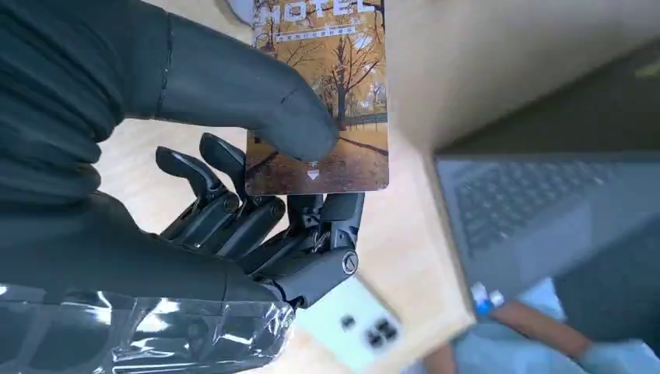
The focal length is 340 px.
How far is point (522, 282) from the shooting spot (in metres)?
0.429

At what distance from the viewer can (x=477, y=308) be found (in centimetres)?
42.2

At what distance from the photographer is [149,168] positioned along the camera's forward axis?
0.268 m

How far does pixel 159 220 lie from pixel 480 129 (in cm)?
31.9

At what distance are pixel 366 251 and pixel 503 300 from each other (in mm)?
217

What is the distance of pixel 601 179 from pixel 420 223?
0.800 feet

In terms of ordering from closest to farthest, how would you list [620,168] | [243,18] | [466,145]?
[243,18] → [466,145] → [620,168]

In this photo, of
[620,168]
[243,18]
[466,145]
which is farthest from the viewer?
[620,168]

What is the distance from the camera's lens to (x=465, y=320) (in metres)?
0.433

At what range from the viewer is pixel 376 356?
38.9 centimetres

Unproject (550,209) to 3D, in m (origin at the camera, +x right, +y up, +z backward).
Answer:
(0.262, -0.024, -0.398)

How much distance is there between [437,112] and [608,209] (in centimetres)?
29.5

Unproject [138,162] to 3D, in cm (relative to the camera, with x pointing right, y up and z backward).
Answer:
(-15.1, 2.1, -26.4)

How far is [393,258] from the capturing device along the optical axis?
36.4 centimetres

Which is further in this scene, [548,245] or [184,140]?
[548,245]

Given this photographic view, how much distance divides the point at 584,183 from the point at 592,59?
0.462 ft

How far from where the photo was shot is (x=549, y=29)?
0.334 m

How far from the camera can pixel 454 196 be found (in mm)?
350

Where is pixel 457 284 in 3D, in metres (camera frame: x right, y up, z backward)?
(0.153, -0.114, -0.406)

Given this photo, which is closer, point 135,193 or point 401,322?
point 135,193

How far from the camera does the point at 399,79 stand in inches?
12.14

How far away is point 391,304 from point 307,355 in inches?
4.25
